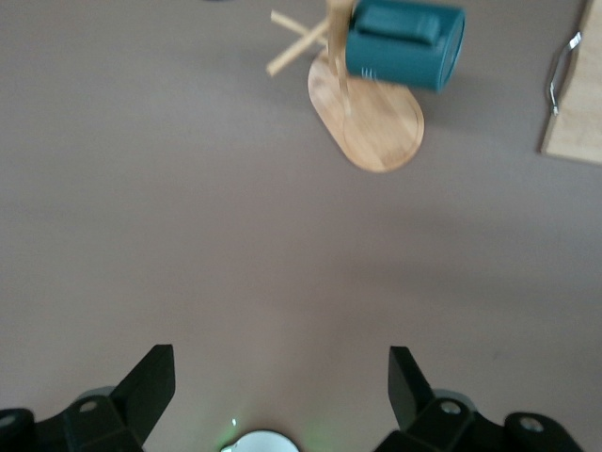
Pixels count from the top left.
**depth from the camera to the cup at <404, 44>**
~13.8 inches.

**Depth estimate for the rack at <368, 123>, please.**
~23.2 inches.

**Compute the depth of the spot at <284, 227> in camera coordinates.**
~25.3 inches.

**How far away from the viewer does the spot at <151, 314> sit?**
~27.5 inches.

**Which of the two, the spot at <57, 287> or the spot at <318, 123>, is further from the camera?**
The spot at <57, 287>.

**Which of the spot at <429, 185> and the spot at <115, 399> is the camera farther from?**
The spot at <429, 185>.

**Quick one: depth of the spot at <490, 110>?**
~22.8 inches.

